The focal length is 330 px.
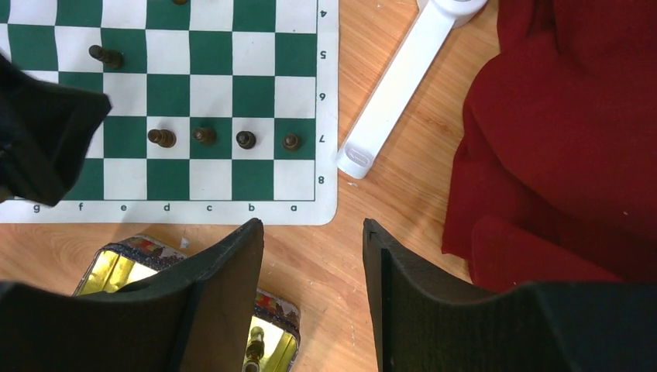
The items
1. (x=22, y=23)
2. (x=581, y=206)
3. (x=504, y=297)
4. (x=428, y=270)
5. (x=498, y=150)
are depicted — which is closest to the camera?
(x=504, y=297)

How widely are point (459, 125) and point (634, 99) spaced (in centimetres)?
13.9

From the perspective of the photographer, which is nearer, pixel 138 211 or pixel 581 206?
pixel 581 206

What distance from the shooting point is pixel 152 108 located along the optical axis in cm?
28.9

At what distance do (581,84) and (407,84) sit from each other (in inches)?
4.80

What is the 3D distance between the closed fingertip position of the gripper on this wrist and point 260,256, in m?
0.03

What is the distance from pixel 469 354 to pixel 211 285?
0.06 m

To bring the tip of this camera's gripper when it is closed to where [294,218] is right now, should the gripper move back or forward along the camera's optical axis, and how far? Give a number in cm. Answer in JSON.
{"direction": "forward", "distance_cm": 15.1}

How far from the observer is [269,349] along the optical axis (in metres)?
0.25

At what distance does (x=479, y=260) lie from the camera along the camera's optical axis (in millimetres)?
194

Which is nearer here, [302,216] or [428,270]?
[428,270]

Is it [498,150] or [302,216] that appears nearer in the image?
[498,150]

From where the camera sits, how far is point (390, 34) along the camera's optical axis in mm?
302

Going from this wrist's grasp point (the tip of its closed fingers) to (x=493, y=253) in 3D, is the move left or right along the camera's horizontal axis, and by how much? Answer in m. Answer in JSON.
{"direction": "right", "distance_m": 0.100}

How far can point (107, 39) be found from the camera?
284 mm

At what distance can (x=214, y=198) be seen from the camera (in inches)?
11.63

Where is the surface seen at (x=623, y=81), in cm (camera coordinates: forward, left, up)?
(19.2, -17.3, 6.0)

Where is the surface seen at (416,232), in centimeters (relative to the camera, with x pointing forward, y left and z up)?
(30.9, -8.4, -4.4)

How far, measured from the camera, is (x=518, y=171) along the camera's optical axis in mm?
222

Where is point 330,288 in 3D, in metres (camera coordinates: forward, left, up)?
(0.306, -0.004, -0.096)

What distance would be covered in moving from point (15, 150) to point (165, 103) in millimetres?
152

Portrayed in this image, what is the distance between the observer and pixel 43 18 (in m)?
0.28

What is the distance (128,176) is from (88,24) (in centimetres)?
13.4

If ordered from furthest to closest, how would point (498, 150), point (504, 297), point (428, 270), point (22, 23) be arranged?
point (22, 23) → point (498, 150) → point (428, 270) → point (504, 297)

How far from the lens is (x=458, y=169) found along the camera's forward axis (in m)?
0.30

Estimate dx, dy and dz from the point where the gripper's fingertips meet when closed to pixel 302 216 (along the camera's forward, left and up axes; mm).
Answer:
(152, 15, -10)

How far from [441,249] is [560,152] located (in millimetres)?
139
